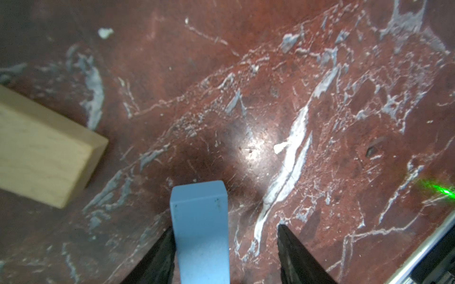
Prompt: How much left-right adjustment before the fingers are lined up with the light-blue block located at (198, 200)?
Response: Left 1.5 centimetres.

